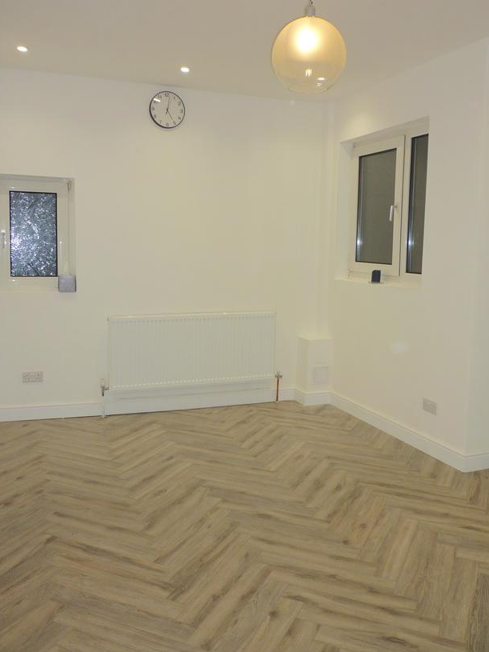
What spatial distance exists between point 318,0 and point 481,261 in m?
1.95

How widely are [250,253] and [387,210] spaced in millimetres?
1313

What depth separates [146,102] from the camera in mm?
4857

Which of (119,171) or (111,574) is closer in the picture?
(111,574)

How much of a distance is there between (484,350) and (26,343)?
3.61 metres

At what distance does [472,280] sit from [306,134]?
2379mm

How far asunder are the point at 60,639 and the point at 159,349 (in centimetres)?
291

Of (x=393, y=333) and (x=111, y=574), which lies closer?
(x=111, y=574)

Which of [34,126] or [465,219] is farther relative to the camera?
[34,126]

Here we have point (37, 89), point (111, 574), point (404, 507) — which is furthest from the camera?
point (37, 89)

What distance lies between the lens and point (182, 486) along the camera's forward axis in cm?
363

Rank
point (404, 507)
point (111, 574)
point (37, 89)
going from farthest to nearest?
point (37, 89) > point (404, 507) > point (111, 574)

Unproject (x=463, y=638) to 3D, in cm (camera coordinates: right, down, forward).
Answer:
(88, 125, 233)

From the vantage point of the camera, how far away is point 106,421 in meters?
4.90

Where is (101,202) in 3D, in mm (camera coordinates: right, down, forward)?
(-1234, -1065, 4847)

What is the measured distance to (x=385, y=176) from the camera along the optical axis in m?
4.95

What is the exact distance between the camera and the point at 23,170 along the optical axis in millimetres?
4625

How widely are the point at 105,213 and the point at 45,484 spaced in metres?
2.33

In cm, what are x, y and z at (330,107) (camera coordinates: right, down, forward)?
(83, -209, 532)

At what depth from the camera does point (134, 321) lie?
16.0ft

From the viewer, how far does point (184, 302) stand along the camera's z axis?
5182 millimetres

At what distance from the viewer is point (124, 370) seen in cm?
492

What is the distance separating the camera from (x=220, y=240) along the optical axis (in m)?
5.24
